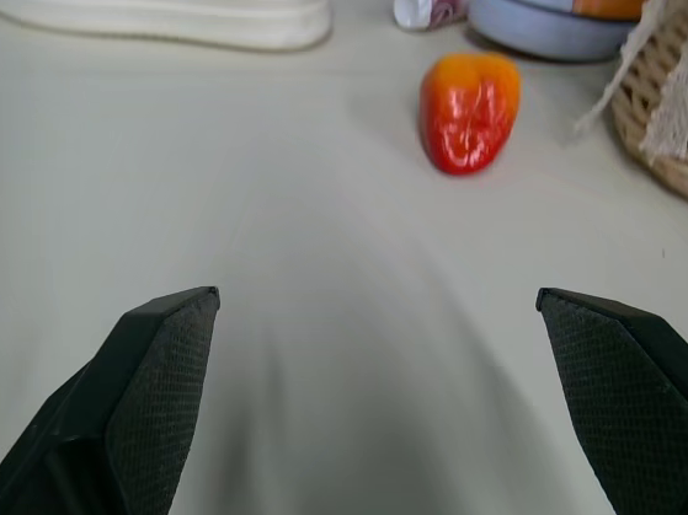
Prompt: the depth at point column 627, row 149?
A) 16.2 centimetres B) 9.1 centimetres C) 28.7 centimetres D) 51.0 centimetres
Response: C)

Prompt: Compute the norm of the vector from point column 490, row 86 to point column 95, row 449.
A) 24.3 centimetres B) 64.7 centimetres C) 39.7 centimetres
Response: A)

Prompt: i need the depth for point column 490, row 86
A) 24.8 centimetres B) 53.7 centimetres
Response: A)

